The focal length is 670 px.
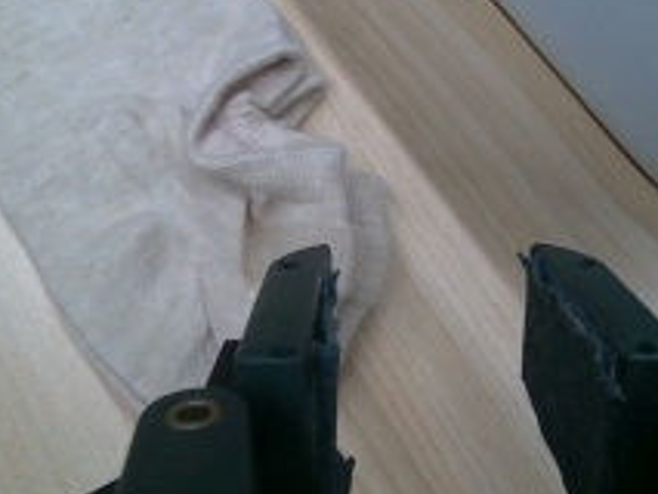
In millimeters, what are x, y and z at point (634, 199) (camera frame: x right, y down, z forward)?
(77, -12, 165)

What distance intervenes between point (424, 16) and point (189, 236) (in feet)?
0.283

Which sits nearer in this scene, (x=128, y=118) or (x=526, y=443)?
(x=526, y=443)

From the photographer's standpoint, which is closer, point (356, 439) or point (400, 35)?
point (356, 439)

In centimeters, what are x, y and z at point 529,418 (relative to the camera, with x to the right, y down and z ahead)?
(4.7, 4.0, 15.4)

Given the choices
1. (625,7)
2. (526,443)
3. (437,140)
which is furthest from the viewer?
(437,140)

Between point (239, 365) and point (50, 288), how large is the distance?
0.369ft

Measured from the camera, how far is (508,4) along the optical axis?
0.172m

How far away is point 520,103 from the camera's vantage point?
0.174 meters

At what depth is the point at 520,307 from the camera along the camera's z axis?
16.0cm

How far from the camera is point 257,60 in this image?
174mm

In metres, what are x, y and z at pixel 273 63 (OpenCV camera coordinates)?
(-0.014, -0.048, 0.179)

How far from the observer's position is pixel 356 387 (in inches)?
6.25

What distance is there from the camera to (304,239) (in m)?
0.166

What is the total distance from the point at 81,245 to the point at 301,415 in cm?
11.6

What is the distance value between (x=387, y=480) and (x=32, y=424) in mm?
85

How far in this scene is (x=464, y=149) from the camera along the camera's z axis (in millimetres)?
172

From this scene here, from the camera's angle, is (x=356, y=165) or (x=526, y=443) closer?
(x=526, y=443)

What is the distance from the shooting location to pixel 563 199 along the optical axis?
6.55 inches

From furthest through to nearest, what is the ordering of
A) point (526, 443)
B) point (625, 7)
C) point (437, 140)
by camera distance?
point (437, 140) > point (526, 443) > point (625, 7)

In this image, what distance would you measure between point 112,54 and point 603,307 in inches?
6.03

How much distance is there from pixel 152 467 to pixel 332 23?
0.484 ft

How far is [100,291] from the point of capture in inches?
6.63
